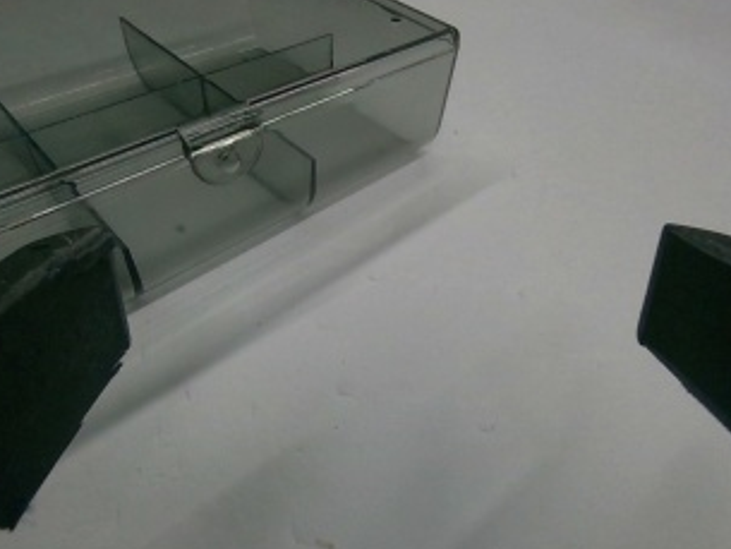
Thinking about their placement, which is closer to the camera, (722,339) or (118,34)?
(722,339)

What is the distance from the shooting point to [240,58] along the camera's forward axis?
9.70 inches

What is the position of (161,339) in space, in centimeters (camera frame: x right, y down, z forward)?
(-5.5, 1.7, 13.8)

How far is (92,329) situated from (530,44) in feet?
0.926

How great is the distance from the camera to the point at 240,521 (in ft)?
0.356

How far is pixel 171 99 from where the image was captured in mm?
206

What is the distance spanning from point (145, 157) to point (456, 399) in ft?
0.310

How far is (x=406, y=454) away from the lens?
122mm

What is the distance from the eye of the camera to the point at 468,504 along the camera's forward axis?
4.52 inches

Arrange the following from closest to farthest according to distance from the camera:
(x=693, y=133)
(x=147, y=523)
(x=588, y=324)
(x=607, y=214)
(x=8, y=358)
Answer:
(x=8, y=358)
(x=147, y=523)
(x=588, y=324)
(x=607, y=214)
(x=693, y=133)

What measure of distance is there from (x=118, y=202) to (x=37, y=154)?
0.163ft

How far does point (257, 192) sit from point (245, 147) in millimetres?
19

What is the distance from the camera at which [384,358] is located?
140mm

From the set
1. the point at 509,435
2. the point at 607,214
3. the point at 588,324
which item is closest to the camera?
the point at 509,435

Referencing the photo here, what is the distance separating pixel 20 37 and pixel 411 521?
206 mm

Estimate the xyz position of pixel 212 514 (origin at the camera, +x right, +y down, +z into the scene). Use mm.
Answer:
(-33, 51, 109)

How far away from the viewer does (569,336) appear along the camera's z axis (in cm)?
15.0

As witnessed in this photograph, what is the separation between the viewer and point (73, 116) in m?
0.205

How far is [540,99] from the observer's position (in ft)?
0.800

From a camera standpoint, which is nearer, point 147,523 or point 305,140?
point 147,523

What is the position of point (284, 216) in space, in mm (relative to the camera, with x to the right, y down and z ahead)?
(-25, -18, 158)

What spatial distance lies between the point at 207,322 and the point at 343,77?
0.078 meters

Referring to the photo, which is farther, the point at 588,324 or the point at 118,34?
the point at 118,34
